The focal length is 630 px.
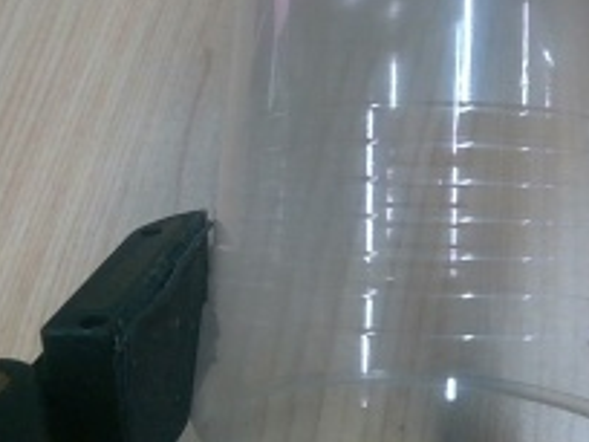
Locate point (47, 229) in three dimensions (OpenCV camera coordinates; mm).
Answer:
(-67, 2, 177)

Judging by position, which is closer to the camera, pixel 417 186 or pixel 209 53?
pixel 417 186

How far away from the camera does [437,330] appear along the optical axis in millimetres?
84

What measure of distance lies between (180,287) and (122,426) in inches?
0.86

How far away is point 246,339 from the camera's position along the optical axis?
0.300ft

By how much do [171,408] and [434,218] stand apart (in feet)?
0.143

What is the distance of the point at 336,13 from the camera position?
90 mm

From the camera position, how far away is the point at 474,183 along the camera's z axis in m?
0.084

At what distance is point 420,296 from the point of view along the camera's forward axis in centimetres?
8.4

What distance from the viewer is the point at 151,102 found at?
19.0cm

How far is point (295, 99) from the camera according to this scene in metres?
0.091

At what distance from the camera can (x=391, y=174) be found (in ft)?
0.281

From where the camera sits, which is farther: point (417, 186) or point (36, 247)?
point (36, 247)

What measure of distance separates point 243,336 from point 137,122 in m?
0.113

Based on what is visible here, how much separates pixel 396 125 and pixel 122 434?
52 mm

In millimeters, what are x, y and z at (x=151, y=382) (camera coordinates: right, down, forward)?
(-17, 20, 78)

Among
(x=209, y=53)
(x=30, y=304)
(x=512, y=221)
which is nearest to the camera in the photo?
(x=512, y=221)
